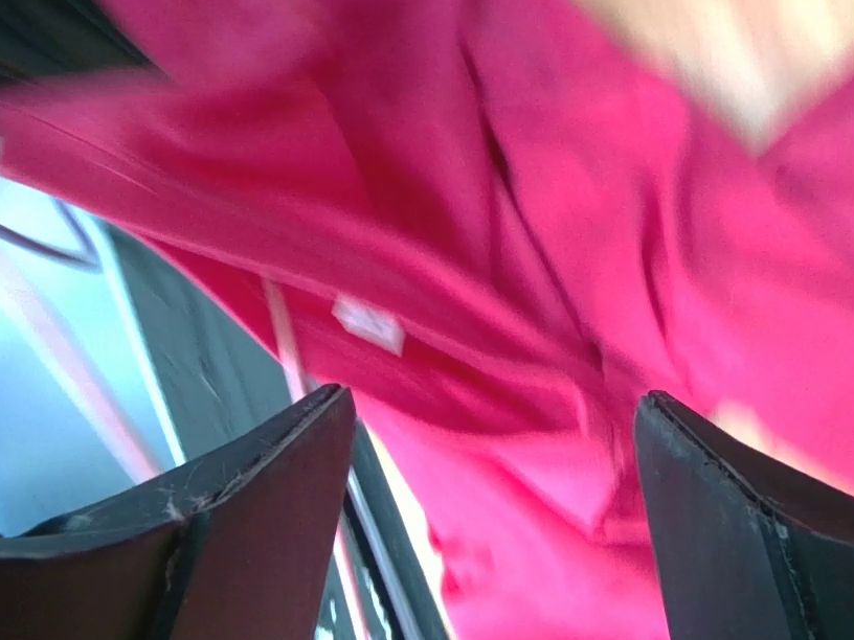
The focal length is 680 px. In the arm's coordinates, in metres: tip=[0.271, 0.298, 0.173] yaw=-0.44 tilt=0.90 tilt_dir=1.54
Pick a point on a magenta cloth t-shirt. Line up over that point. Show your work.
Magenta cloth t-shirt: pixel (396, 145)
Spot straight below the gripper: (635, 344)
Error right in the picture ≈ -0.100 m
Error up in the picture ≈ 0.081 m
Picture right, in the arm's axes = (cos(yaw), sin(yaw)) = (cos(-0.44), sin(-0.44)) = (0.905, -0.426)
Picture up, in the arm's axes = (-sin(yaw), cos(yaw)) = (0.426, 0.905)
Move = error right × picture right + error up × picture up = -0.100 × (0.905, -0.426) + 0.081 × (0.426, 0.905) = (-0.056, 0.116) m
New position = tip + move = (0.271, 0.298) + (-0.056, 0.116) = (0.215, 0.414) m
Distance to move = √((-0.056)² + 0.116²) = 0.129 m
Lined up to begin with (within 0.02 m)? 0.129 ≥ 0.02, so no
